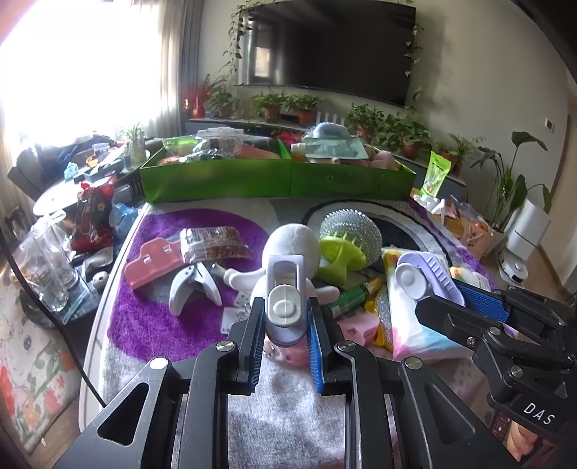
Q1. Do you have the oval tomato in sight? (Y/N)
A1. N

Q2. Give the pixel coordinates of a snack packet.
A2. [216, 241]

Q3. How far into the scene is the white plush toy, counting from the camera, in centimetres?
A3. 21.2 centimetres

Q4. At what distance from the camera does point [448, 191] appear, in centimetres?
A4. 118.8 centimetres

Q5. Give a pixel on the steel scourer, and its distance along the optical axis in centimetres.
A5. [349, 227], 22.4 centimetres

